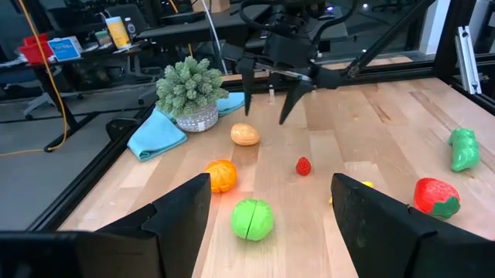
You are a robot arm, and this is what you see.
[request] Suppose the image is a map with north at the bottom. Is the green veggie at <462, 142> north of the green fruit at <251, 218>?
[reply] No.
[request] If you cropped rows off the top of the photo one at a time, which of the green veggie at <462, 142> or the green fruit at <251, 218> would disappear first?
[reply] The green veggie.
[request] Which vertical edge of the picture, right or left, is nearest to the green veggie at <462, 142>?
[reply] Right.
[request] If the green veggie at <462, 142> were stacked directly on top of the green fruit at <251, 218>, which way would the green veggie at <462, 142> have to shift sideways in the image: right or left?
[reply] Left.
